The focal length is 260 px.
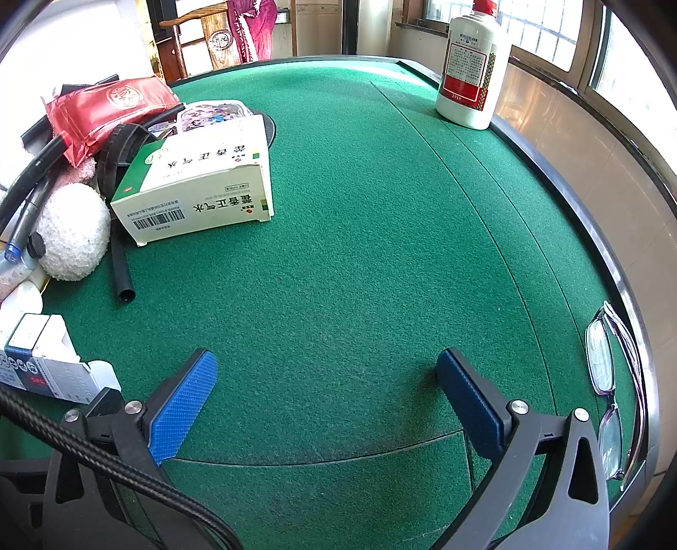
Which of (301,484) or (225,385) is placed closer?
(301,484)

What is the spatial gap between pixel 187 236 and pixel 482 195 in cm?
22.4

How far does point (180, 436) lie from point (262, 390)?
0.045m

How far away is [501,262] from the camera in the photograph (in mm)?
143

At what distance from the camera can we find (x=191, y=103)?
30.2 cm

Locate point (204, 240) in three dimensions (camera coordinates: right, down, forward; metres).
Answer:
(-0.076, -0.026, 0.153)

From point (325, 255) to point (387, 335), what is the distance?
0.185ft

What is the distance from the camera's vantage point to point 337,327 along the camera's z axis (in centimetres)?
12.5

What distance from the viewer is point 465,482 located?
81mm

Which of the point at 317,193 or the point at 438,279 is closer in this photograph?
the point at 438,279

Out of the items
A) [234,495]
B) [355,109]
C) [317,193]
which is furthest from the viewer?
[355,109]

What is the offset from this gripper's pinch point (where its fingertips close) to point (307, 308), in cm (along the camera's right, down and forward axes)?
(-1.0, -2.3, 0.1)

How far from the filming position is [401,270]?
5.56 inches

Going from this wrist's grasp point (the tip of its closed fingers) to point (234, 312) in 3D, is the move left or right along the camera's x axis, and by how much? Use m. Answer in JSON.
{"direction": "left", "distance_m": 0.048}

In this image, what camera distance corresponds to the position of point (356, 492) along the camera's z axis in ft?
0.279

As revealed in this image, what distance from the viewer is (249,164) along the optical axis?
125 millimetres

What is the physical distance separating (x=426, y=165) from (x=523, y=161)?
15.6 cm

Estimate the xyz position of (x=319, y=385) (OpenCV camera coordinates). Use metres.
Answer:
(-0.002, 0.047, 0.111)

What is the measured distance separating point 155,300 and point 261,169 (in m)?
0.097

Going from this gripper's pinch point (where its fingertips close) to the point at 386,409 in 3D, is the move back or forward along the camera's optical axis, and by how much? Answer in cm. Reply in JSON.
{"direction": "back", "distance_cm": 2.5}

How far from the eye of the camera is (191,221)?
0.482ft

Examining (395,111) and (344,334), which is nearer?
(344,334)

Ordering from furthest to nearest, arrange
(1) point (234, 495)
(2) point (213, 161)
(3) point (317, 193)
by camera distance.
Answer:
(3) point (317, 193), (2) point (213, 161), (1) point (234, 495)

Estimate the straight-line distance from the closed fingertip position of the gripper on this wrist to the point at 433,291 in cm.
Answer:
6.6

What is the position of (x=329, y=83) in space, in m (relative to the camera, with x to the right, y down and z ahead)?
(0.007, -0.298, 0.310)

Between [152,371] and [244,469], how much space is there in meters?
0.069

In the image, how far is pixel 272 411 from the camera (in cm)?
10.5
